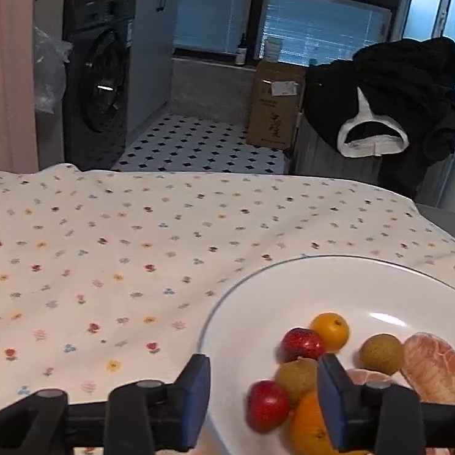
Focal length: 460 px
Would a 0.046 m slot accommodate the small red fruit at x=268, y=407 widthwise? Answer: Yes
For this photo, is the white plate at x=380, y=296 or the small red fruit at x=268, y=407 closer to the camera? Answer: small red fruit
